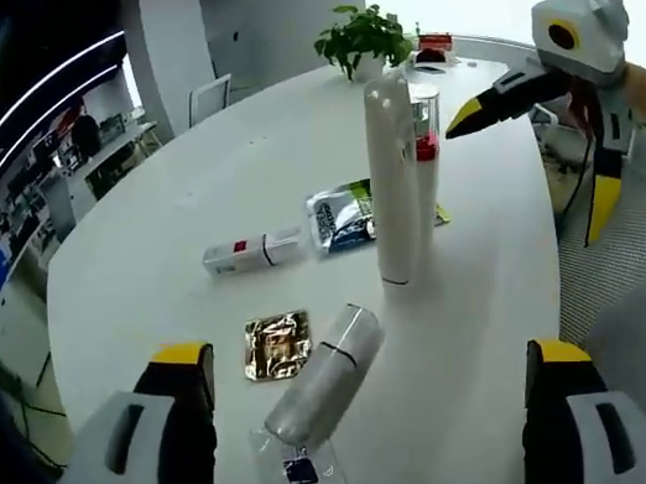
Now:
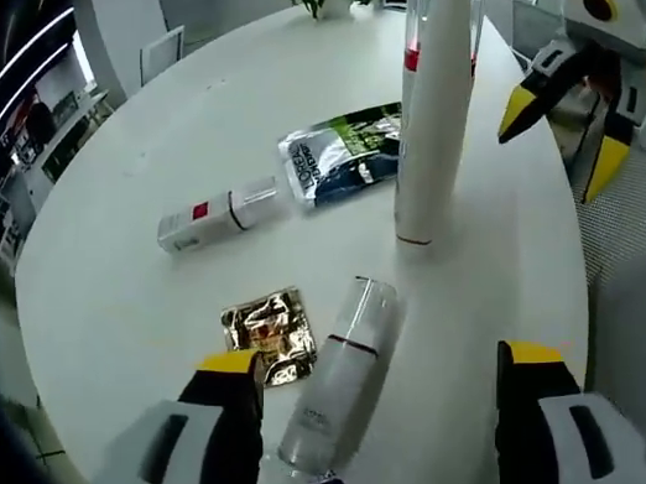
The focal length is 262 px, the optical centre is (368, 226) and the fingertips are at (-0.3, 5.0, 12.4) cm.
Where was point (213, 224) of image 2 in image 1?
[249, 257]
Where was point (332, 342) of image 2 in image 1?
[322, 347]
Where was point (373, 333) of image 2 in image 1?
[353, 344]
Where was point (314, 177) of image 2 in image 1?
[331, 230]
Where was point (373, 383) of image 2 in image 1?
[350, 383]
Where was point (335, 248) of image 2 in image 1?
[340, 284]
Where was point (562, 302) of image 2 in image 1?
[533, 333]
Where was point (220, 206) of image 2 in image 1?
[256, 244]
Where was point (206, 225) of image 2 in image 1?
[242, 258]
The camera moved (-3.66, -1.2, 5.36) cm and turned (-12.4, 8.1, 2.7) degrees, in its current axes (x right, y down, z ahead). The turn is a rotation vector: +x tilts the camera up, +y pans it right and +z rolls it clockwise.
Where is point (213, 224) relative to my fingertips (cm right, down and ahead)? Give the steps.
In image 1: (249, 257)
Lens distortion: too large to triangulate
Estimated depth ~ 18.6 cm
Right of the camera ~ -12.6 cm
Down from the camera ~ -0.2 cm
From the fingertips = (right, down, depth) - fingertips = (-12.6, -0.2, 18.6) - (-0.3, 5.0, 12.4) = (-12.3, -5.2, 6.2) cm
Between the fingers? no
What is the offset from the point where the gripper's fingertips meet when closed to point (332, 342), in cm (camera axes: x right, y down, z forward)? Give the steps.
In image 1: (322, 347)
Lens distortion: too large to triangulate
Estimated depth ~ 13.2 cm
Right of the camera ~ -2.0 cm
Down from the camera ~ 6.3 cm
From the fingertips = (right, down, depth) - fingertips = (-2.0, 6.3, 13.2) - (-0.3, 5.0, 12.4) = (-1.7, 1.3, 0.8) cm
Between the fingers? maybe
